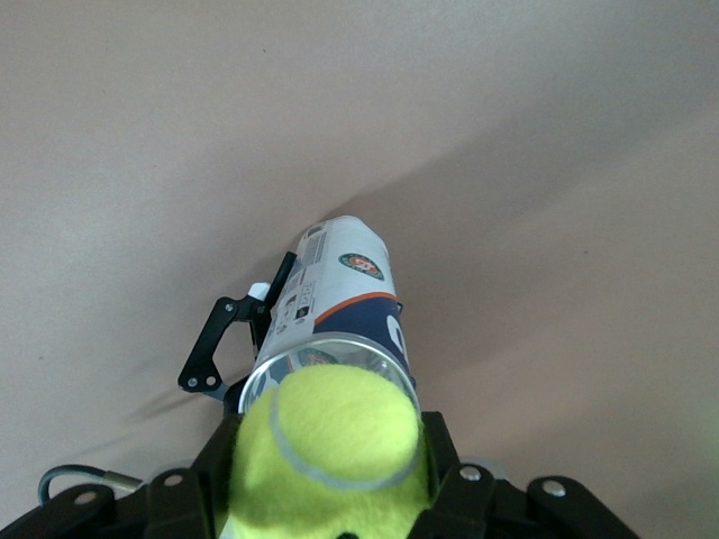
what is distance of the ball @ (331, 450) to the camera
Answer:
12.5 centimeters from the camera.
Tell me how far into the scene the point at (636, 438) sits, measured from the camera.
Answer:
46.9 centimeters from the camera.
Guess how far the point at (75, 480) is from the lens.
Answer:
That's 46.0 centimeters.
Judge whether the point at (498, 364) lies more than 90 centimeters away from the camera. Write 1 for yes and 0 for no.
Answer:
0
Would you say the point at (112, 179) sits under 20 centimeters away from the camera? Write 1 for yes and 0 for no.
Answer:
0
